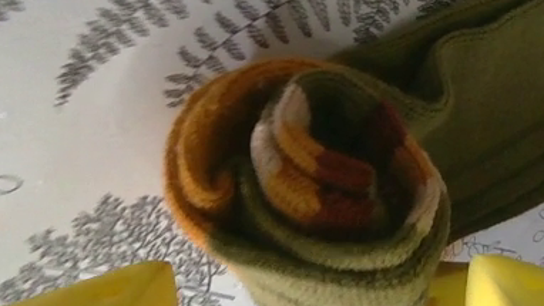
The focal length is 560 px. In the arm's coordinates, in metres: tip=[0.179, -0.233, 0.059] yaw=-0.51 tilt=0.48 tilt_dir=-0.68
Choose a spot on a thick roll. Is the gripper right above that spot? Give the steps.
Thick roll: at (308, 197)
Where the gripper would land: (323, 286)
Error right in the picture ≈ 0.002 m
Error up in the picture ≈ 0.014 m
Picture right, in the arm's axes = (cos(yaw), sin(yaw)) = (cos(-0.51), sin(-0.51)) = (0.873, -0.488)
Picture up, in the arm's axes = (-sin(yaw), cos(yaw)) = (0.488, 0.873)
Move = error right · picture right + error up · picture up = 0.002 · (0.873, -0.488) + 0.014 · (0.488, 0.873) = (0.009, 0.011) m
Goal = tip + move = (0.179, -0.233) + (0.009, 0.011) = (0.188, -0.222) m
Distance to move = √(0.009² + 0.011²) = 0.014 m
Lined up (within 0.02 m)? 0.014 < 0.02, so yes
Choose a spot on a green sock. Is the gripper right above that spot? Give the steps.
Green sock: at (536, 83)
Where the gripper would land: (323, 286)
Error right in the picture ≈ 0.085 m
Error up in the picture ≈ -0.003 m
Picture right, in the arm's axes = (cos(yaw), sin(yaw)) = (cos(-0.51), sin(-0.51)) = (0.873, -0.488)
Picture up, in the arm's axes = (-sin(yaw), cos(yaw)) = (0.488, 0.873)
Move = error right · picture right + error up · picture up = 0.085 · (0.873, -0.488) + (-0.003) · (0.488, 0.873) = (0.073, -0.044) m
Goal = tip + move = (0.179, -0.233) + (0.073, -0.044) = (0.252, -0.277) m
Distance to move = √(0.073² + (-0.044)²) = 0.085 m
Lined up (within 0.02 m)? 0.085 ≥ 0.02, so no
